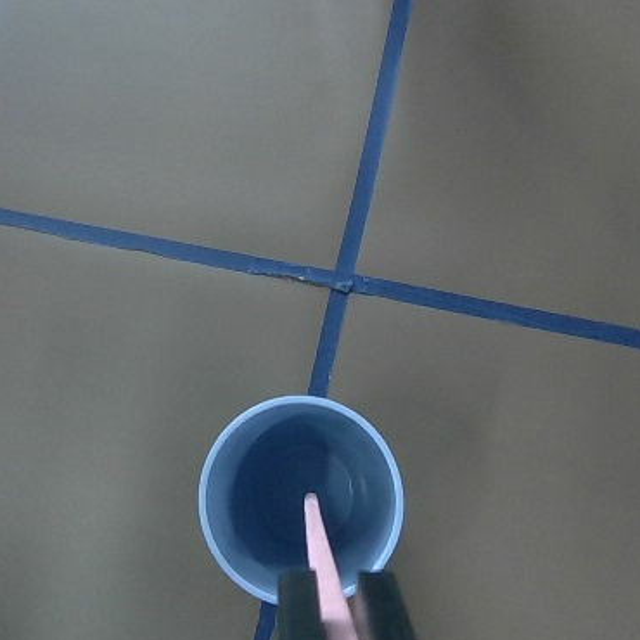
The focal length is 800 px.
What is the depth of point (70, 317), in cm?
43.5
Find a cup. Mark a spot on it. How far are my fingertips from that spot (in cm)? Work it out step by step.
Where the fingertips would meet: pixel (335, 621), depth ≈ 16.0 cm
Cup: pixel (294, 445), depth ≈ 39.6 cm
Ahead = object depth - fingertip depth = 39.6 - 16.0 = 23.6 cm
Right of the fingertips ≈ -0.3 cm
Down from the fingertips ≈ -0.2 cm
Total distance = sqrt(ahead^2 + right^2 + down^2) = sqrt(23.6^2 + (-0.3)^2 + (-0.2)^2) = 23.6 cm
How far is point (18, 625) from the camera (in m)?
0.409
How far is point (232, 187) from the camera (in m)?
0.441
